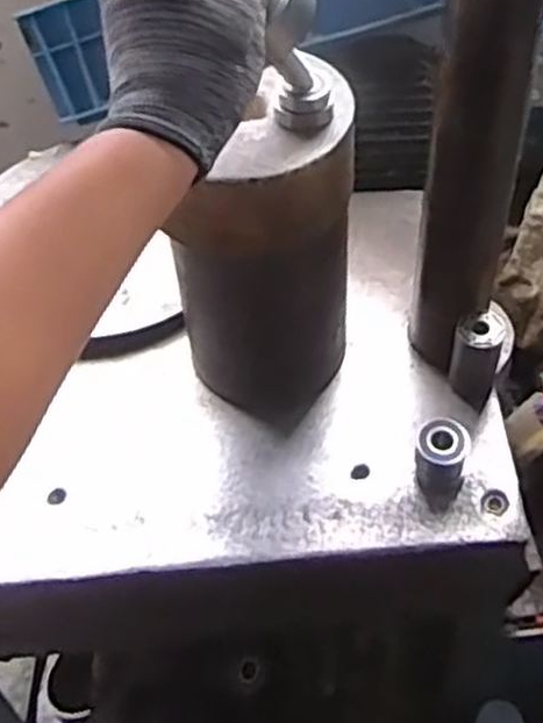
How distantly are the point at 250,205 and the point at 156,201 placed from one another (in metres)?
0.129

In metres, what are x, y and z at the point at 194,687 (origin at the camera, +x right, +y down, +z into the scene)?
(-0.073, 0.324, 0.964)

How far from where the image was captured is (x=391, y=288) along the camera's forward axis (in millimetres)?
792

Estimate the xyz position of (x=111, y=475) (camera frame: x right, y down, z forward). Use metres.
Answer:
(-0.119, 0.083, 0.698)

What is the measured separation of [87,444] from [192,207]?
0.244 metres

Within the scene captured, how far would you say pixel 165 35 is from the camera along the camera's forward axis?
41.0 centimetres

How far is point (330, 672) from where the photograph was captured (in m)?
0.967

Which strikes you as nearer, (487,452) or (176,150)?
(176,150)

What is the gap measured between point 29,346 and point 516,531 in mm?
413

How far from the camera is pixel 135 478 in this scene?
0.697 m

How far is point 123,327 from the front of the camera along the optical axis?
0.754m

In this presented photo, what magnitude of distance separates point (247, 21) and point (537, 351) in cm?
55.8

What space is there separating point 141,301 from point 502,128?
359mm

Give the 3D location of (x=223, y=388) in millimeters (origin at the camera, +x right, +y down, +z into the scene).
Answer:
(-37, 19, 719)

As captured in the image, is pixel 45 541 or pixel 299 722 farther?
pixel 299 722

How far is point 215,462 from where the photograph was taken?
0.702 m

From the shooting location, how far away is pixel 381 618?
98.1 cm

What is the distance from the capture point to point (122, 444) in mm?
716

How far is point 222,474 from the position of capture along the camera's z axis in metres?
0.694

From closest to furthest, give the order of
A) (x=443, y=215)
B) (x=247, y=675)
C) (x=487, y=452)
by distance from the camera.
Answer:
1. (x=443, y=215)
2. (x=487, y=452)
3. (x=247, y=675)

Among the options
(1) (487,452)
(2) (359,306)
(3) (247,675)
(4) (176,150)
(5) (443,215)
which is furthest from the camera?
(3) (247,675)

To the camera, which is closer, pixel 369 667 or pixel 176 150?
pixel 176 150

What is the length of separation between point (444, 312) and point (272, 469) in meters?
0.179
